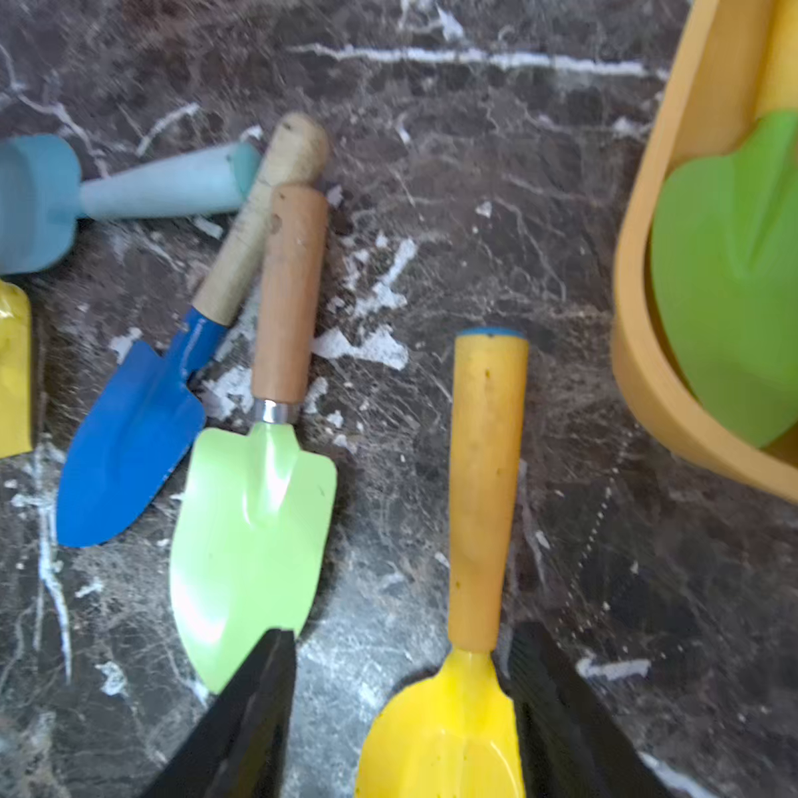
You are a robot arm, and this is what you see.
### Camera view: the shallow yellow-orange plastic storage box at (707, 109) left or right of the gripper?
Right.

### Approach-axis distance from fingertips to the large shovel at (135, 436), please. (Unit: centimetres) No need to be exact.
12 centimetres.

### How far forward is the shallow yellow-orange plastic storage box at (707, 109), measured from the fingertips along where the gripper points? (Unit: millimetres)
137 millimetres.

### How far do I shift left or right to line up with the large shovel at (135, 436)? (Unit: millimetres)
Left 122 millimetres.

